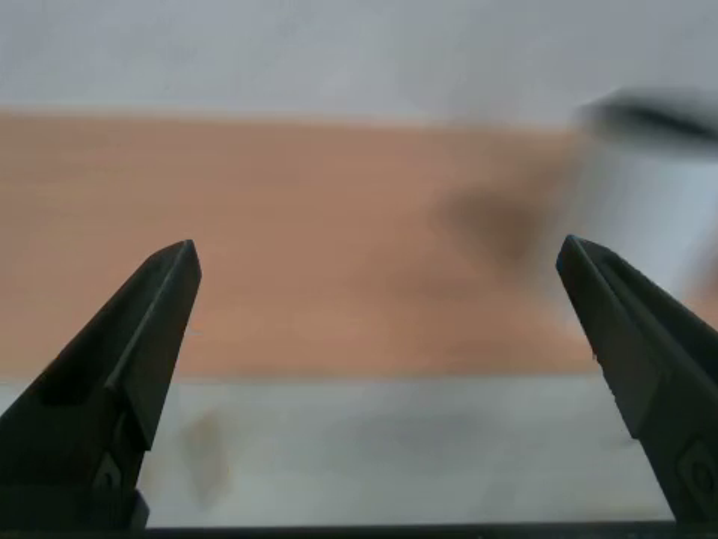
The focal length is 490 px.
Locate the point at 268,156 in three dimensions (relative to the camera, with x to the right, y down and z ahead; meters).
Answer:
(-0.153, -0.190, 0.824)

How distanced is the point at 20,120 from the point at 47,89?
72 millimetres

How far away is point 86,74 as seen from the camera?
0.831m

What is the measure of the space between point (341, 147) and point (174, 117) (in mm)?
312

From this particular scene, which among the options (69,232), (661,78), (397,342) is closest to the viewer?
(397,342)

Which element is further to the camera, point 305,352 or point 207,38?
point 207,38

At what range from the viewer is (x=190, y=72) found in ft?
2.829

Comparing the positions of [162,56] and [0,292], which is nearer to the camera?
[0,292]

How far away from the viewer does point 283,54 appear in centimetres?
87.5

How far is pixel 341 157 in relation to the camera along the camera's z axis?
0.833 meters

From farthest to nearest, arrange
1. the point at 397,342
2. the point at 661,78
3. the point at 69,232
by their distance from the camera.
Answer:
the point at 661,78 → the point at 69,232 → the point at 397,342

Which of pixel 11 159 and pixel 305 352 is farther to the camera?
pixel 11 159

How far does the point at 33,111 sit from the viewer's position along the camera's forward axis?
0.838m

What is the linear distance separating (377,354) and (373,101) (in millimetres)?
674

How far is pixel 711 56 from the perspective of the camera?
2.492 ft

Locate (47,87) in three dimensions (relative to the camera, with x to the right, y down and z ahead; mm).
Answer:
(-542, -316, 833)

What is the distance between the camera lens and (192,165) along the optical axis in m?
0.788

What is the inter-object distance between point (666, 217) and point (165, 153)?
0.732 m

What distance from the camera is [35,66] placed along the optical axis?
81.0 centimetres

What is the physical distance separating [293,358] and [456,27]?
732 millimetres

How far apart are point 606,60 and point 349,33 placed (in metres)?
0.432

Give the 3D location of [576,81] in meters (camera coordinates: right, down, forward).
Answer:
(0.361, -0.312, 0.825)

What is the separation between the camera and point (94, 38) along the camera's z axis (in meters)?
0.801
